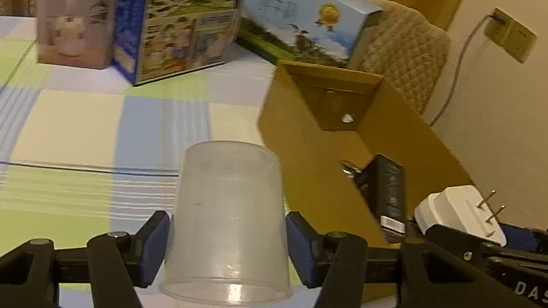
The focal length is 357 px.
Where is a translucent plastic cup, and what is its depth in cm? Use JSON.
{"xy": [227, 227], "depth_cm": 12.6}
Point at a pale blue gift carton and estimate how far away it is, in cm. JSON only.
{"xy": [305, 14], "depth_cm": 69.9}
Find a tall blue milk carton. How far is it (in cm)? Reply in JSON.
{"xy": [186, 2], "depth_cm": 56.7}
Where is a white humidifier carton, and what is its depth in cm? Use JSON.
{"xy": [77, 14], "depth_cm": 54.5}
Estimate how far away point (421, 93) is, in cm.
99.9
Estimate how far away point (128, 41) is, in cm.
57.3
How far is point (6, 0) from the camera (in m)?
1.399
